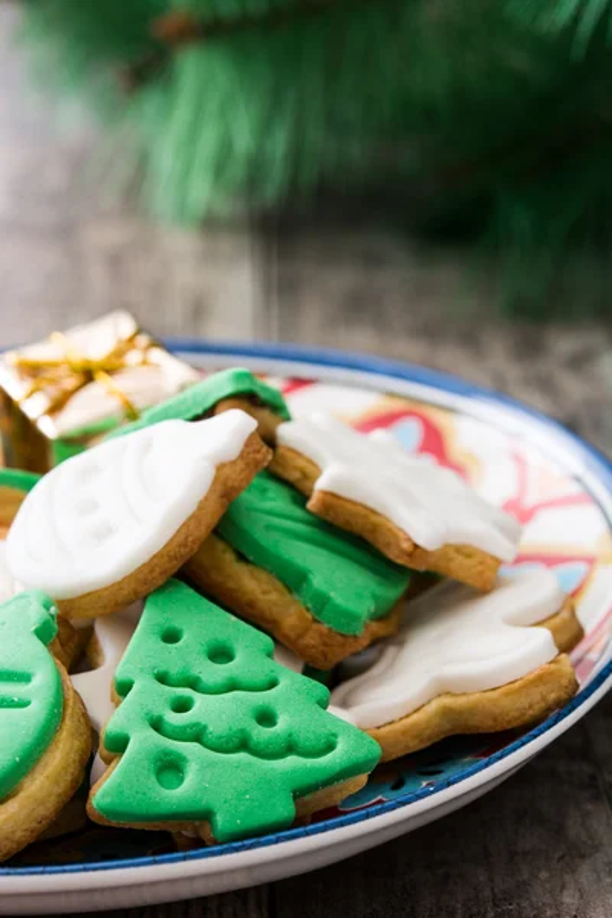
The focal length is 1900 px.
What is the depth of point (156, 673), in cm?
39.4
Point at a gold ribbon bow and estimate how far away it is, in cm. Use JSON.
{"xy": [81, 371], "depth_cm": 49.5}
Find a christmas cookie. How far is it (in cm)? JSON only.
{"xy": [218, 730], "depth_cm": 38.2}
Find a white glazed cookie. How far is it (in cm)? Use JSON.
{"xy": [130, 511], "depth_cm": 42.5}
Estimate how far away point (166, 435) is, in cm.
44.0
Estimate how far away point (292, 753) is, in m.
0.38
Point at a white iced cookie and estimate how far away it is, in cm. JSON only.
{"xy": [398, 499], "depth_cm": 44.5}
